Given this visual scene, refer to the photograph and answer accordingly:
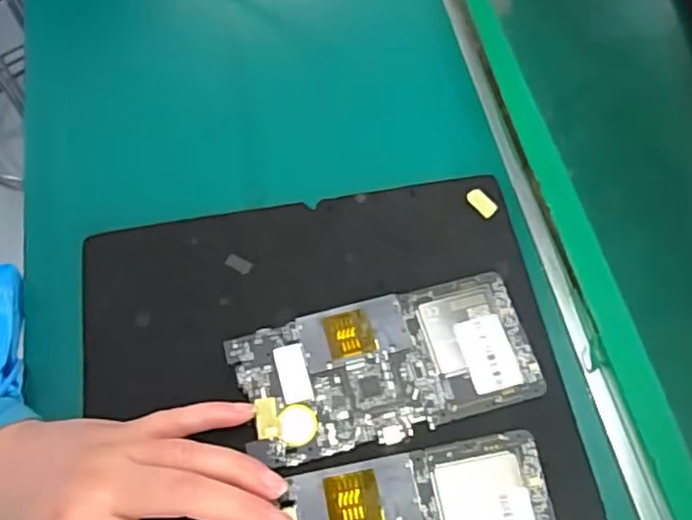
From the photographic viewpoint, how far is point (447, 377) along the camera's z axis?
33.4 centimetres

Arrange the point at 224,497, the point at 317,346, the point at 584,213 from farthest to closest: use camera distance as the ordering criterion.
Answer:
1. the point at 584,213
2. the point at 317,346
3. the point at 224,497

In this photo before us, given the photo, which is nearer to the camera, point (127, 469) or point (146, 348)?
point (127, 469)

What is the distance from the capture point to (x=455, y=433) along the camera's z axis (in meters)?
0.321

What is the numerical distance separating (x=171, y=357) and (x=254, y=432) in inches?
2.61

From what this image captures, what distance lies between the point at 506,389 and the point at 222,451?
146 millimetres

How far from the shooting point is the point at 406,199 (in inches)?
15.22

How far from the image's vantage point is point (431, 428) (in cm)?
32.3

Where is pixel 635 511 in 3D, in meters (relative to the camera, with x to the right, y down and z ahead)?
(0.144, 0.125, 0.320)

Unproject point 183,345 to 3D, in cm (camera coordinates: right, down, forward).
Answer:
(-9.0, 4.7, 35.1)

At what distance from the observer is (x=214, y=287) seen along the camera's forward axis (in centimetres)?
36.1

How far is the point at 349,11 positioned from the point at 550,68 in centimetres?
23.9

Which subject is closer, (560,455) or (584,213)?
(560,455)

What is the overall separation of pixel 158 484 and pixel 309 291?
0.131 metres

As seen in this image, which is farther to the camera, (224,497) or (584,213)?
(584,213)

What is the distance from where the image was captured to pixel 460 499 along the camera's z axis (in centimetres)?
30.3

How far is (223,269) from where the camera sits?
365 millimetres

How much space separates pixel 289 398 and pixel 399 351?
63 millimetres

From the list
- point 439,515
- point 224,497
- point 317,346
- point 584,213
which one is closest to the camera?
point 224,497

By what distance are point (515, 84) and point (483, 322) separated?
168mm

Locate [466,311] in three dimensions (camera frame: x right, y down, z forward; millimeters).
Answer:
(65, 28, 347)

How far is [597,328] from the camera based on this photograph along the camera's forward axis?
0.354 metres

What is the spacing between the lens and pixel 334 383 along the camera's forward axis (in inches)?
13.01
